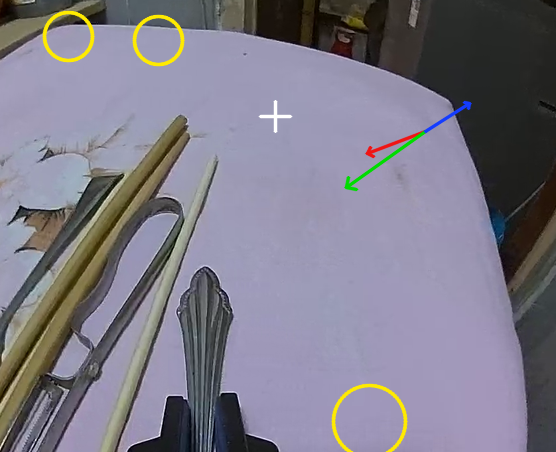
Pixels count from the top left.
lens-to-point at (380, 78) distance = 35 centimeters
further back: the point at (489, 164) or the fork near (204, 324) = the point at (489, 164)
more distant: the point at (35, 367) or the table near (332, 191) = the table near (332, 191)
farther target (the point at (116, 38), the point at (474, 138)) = the point at (474, 138)
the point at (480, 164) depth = 105 centimeters
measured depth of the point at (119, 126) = 25 centimeters
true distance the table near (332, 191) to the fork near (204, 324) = 11 centimeters
